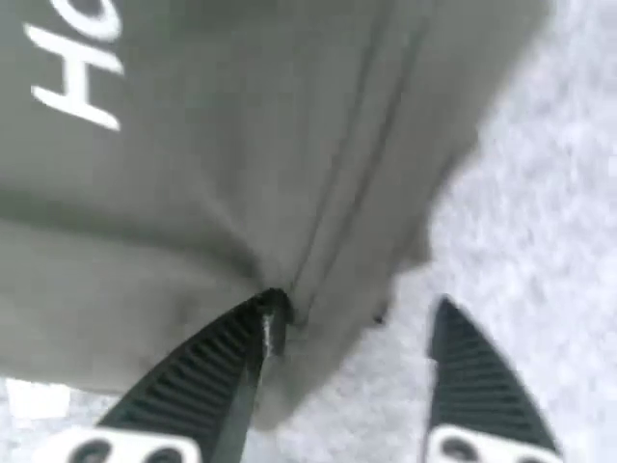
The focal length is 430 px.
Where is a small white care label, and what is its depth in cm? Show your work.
Pixel: (33, 400)
Opposite edges: (9, 398), (68, 404)
Span in pixels = √((68 − 9)² + (404 − 398)²) = 59 px
Physical span ≈ 2.6 cm
Depth = focal length × physical span / span in pixels = 430 × 2.6 / 59 = 18.9 cm
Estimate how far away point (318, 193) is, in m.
0.121
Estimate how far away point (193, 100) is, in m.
0.109
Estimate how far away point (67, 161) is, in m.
0.119
